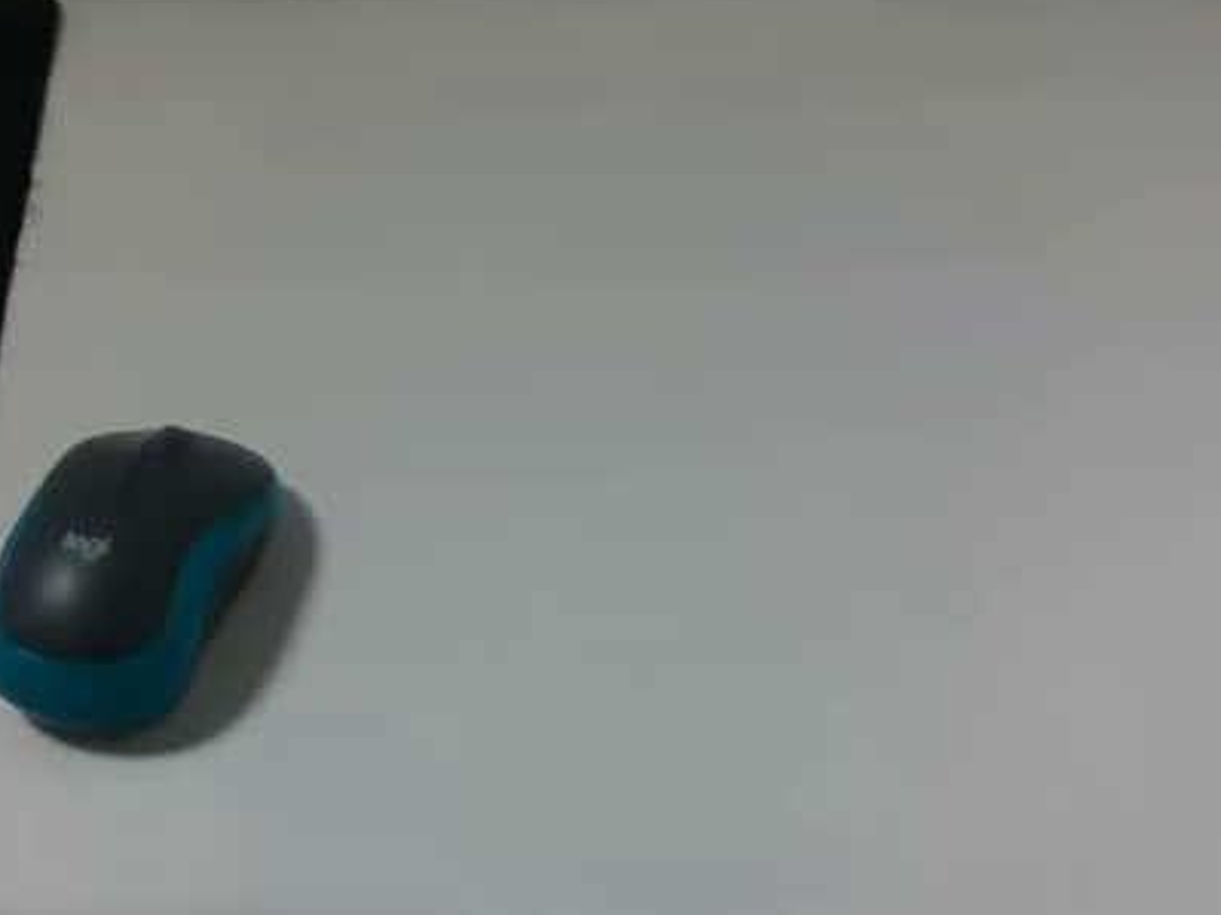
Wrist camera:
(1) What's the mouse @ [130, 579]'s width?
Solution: 5.5 cm
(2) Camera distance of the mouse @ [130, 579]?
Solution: 43.0 cm
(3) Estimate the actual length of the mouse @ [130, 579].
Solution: 8.4 cm
